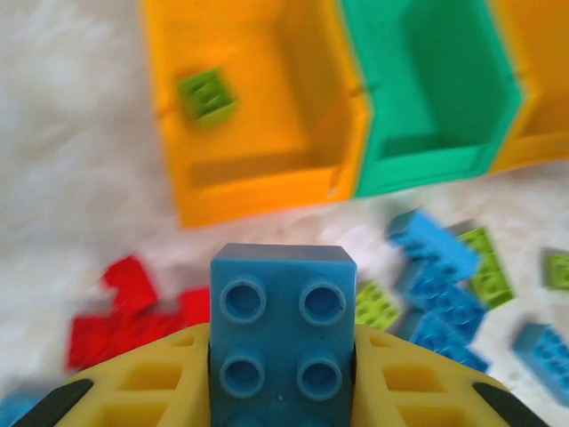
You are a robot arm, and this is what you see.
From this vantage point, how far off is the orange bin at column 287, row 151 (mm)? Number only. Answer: 275
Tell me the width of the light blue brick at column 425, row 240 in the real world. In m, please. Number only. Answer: 0.027
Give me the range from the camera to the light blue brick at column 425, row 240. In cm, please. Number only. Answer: 25.4
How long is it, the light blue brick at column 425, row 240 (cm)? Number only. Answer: 7.0
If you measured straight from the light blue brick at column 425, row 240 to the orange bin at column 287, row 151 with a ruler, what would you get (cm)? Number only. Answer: 12.3
